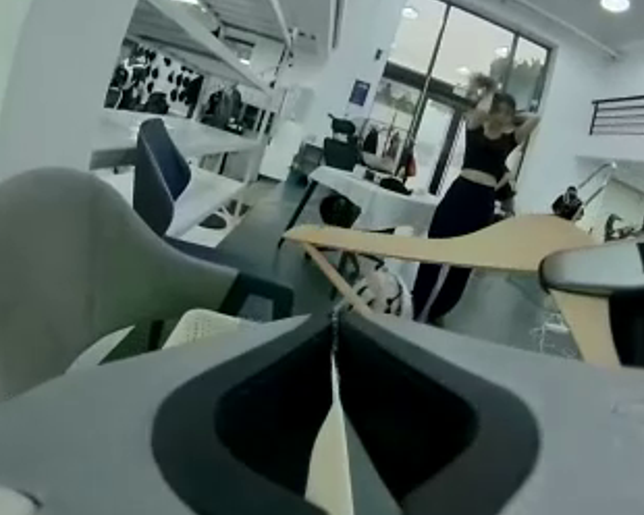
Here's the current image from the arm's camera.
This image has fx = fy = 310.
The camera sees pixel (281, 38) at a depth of 1.92 meters.
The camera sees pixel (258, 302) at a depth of 0.64 meters.
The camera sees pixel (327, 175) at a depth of 2.16 meters.
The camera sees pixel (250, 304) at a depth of 0.64 meters.
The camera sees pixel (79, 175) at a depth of 0.36 meters.
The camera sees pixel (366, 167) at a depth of 2.32 meters.
